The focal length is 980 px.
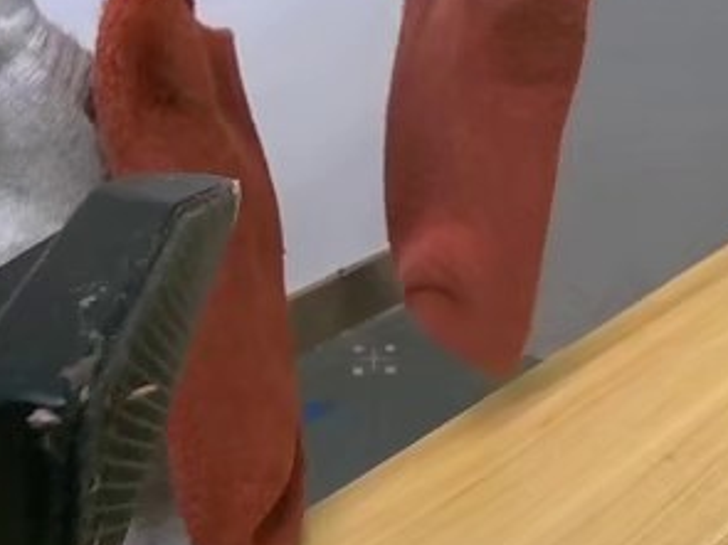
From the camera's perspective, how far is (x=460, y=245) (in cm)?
31.9

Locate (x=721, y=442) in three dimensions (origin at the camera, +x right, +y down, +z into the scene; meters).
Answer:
(0.123, 0.059, 0.325)

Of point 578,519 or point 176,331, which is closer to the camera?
point 176,331

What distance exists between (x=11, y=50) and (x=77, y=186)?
0.032 metres

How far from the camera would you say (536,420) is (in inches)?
14.09

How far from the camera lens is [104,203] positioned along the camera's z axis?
0.283 ft

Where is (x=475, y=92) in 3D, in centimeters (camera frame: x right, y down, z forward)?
(3.3, -5.4, 28.8)

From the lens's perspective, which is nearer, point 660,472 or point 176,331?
point 176,331

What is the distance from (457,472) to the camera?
13.52 inches

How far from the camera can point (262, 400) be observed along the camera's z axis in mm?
269

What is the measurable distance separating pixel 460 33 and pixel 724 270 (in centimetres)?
18.6

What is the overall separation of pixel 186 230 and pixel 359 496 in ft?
0.874

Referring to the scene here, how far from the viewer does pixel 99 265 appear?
77 millimetres

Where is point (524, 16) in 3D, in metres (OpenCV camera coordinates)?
(0.044, -0.071, 0.264)

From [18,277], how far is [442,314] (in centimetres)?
26.9

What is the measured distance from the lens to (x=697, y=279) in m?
0.399

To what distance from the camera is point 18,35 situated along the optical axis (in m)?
0.211

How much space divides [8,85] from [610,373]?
243 millimetres

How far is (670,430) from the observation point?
1.105 ft

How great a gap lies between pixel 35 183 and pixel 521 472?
0.197 metres
